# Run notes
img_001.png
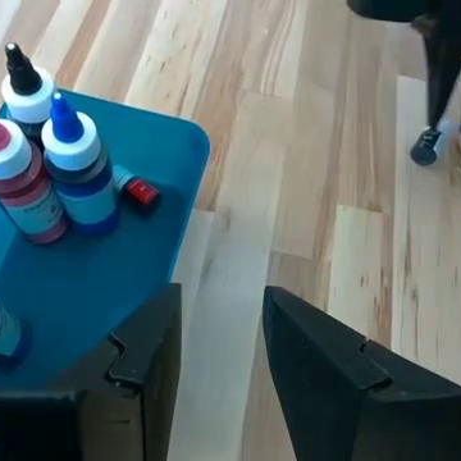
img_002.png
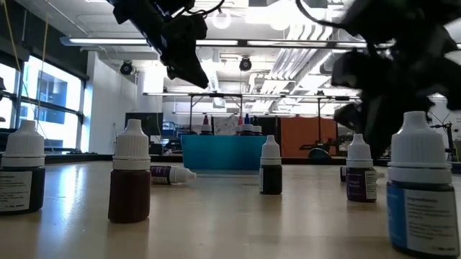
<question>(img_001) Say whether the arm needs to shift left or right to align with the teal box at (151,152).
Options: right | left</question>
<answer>left</answer>
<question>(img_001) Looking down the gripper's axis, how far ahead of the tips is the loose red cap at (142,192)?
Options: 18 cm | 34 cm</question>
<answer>18 cm</answer>
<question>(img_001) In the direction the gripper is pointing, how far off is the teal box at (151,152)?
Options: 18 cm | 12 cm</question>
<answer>18 cm</answer>
